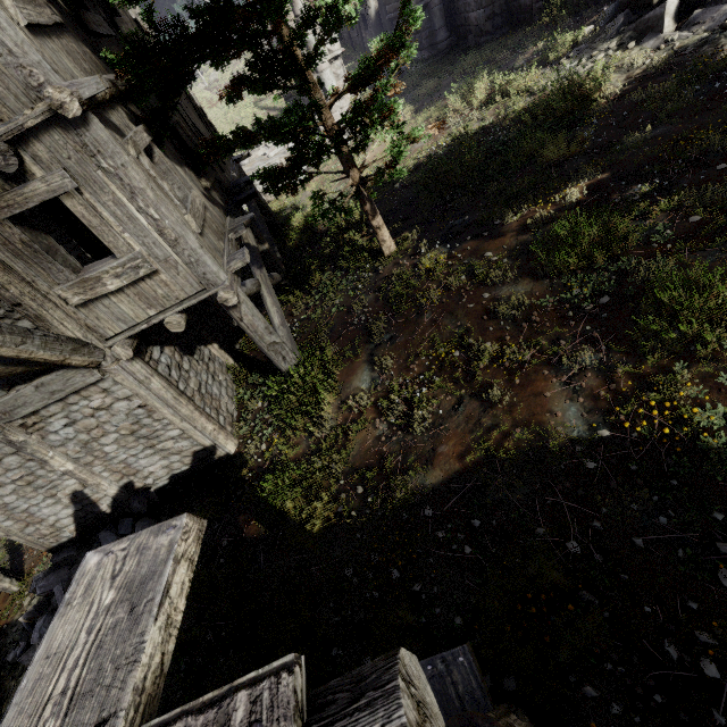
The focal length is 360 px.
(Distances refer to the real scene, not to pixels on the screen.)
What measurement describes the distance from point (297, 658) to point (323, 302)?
30.5ft

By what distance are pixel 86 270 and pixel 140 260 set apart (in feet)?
2.78

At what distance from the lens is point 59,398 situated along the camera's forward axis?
6.16 m

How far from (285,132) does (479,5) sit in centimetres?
1462

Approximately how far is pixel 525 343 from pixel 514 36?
1496cm

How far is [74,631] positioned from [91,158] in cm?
535

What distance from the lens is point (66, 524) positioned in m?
8.20

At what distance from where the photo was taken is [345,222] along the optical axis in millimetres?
10789

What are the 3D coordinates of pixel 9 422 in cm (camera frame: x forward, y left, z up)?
(633, 616, -102)

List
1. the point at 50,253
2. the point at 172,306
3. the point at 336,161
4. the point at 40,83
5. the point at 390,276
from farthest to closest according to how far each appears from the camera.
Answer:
1. the point at 336,161
2. the point at 390,276
3. the point at 172,306
4. the point at 50,253
5. the point at 40,83

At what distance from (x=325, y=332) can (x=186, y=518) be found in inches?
290

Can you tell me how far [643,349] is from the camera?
436 cm

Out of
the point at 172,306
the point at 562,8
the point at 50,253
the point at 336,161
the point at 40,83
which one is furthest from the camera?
the point at 336,161

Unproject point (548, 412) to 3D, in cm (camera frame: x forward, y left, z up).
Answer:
(454, -231, -62)

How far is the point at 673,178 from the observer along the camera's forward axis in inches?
227

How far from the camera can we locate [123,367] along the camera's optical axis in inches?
242

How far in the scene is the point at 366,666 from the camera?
93 cm

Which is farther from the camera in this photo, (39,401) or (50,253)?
(39,401)

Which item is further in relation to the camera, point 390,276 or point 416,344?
point 390,276

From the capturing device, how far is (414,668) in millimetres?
945

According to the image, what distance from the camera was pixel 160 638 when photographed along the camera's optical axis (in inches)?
46.4

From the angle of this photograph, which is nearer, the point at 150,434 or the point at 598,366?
the point at 598,366

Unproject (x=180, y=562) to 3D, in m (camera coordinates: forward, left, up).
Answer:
(1.40, 0.71, -0.77)
